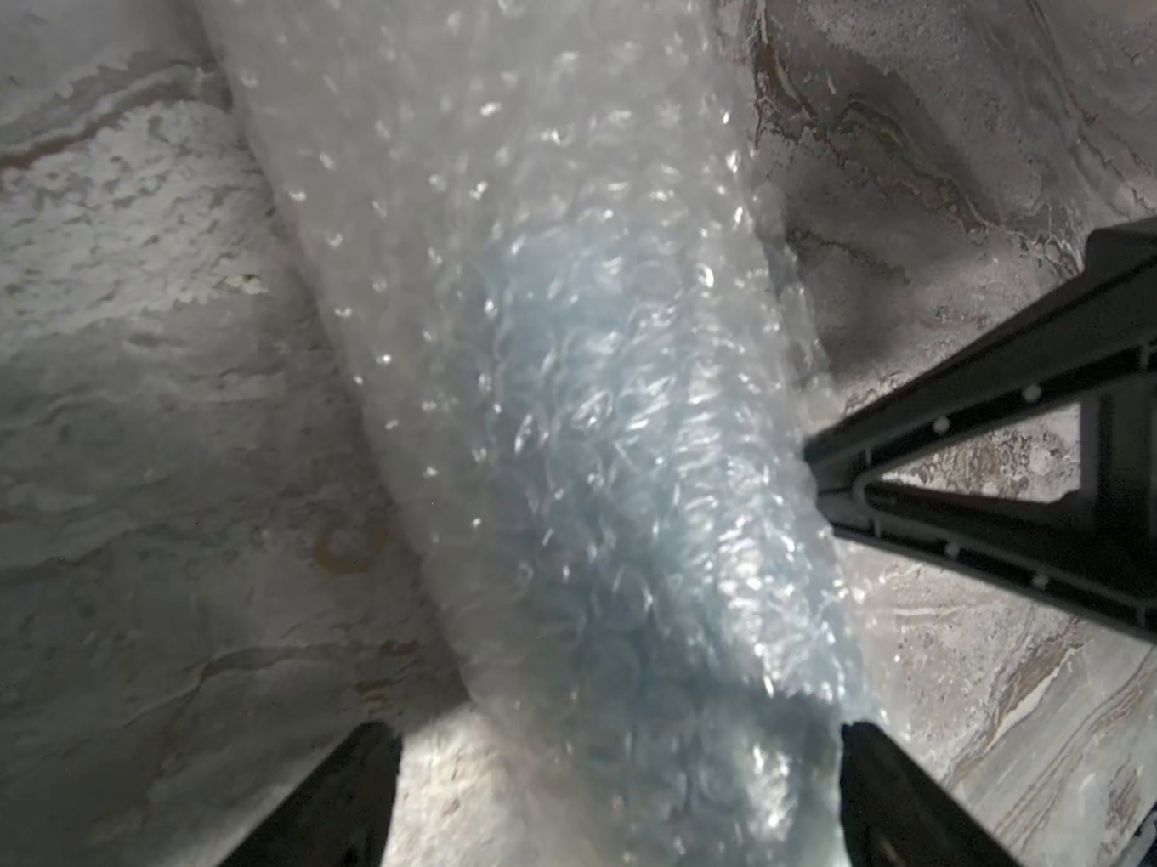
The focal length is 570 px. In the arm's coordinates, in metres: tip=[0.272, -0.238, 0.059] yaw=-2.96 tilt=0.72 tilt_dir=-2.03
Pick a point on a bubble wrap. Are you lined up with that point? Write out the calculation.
Bubble wrap: at (499, 142)
Where the gripper would land if it went straight down: (530, 682)
Offset right in the picture ≈ -0.023 m
Offset up in the picture ≈ 0.096 m
Picture right, in the arm's axes = (cos(yaw), sin(yaw)) = (cos(-2.96), sin(-2.96)) = (-0.984, -0.181)
Picture up, in the arm's axes = (-sin(yaw), cos(yaw)) = (0.181, -0.984)
Move = offset right × picture right + offset up × picture up = -0.023 × (-0.984, -0.181) + 0.096 × (0.181, -0.984) = (0.040, -0.090) m
Goal = tip + move = (0.272, -0.238) + (0.040, -0.090) = (0.312, -0.328) m
Length of the move = √(0.040² + (-0.090)²) = 0.098 m
Lined up (within 0.02 m)? 0.098 ≥ 0.02, so no
